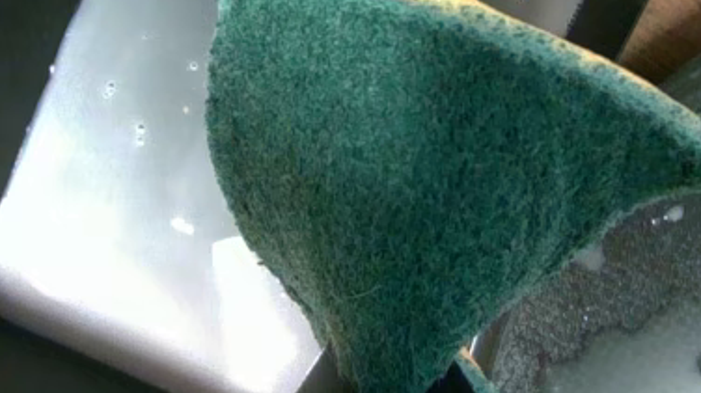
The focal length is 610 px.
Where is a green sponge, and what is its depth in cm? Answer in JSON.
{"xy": [440, 146], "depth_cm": 7.0}
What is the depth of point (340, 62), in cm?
7.2
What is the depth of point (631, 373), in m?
0.240
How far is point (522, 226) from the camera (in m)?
0.071
